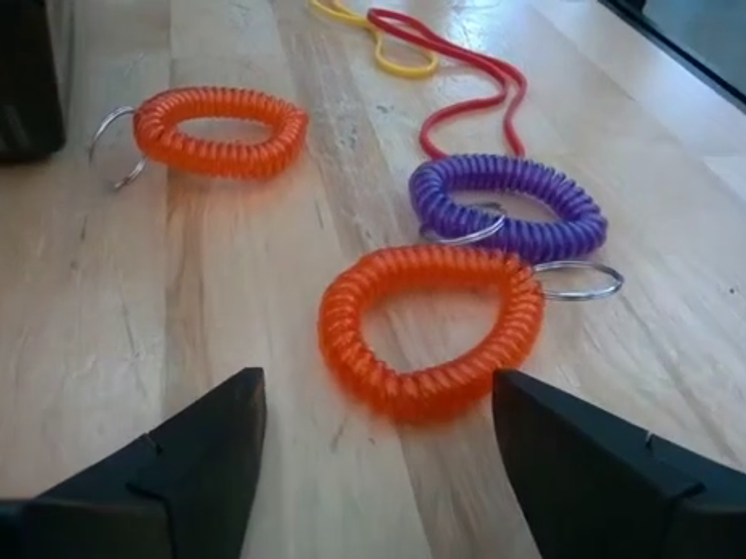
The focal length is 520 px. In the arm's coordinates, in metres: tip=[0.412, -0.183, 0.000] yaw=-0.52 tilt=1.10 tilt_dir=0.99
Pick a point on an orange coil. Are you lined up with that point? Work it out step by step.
Orange coil: at (426, 395)
Going straight down, the gripper lands at: (375, 387)
Gap right in the image ≈ 0.010 m
Gap up in the image ≈ -0.001 m
Image right, in the arm's axes = (cos(yaw), sin(yaw)) = (cos(-0.52), sin(-0.52)) = (0.868, -0.497)
Image up, in the arm's axes = (-sin(yaw), cos(yaw)) = (0.497, 0.868)
Move = gap right × image right + gap up × image up = 0.010 × (0.868, -0.497) + (-0.001) × (0.497, 0.868) = (0.008, -0.006) m
New position = tip + move = (0.412, -0.183) + (0.008, -0.006) = (0.420, -0.189) m
Distance to move = √(0.008² + (-0.006)²) = 0.010 m
Lined up (within 0.02 m)? 0.010 < 0.02, so yes
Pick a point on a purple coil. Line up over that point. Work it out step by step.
Purple coil: at (543, 242)
Going straight down, the gripper lands at: (375, 387)
Gap right in the image ≈ 0.048 m
Gap up in the image ≈ 0.046 m
Image right, in the arm's axes = (cos(yaw), sin(yaw)) = (cos(-0.52), sin(-0.52)) = (0.868, -0.497)
Image up, in the arm's axes = (-sin(yaw), cos(yaw)) = (0.497, 0.868)
Move = gap right × image right + gap up × image up = 0.048 × (0.868, -0.497) + 0.046 × (0.497, 0.868) = (0.065, 0.016) m
New position = tip + move = (0.412, -0.183) + (0.065, 0.016) = (0.477, -0.167) m
Distance to move = √(0.065² + 0.016²) = 0.067 m
Lined up already (within 0.02 m)? 0.067 ≥ 0.02, so no
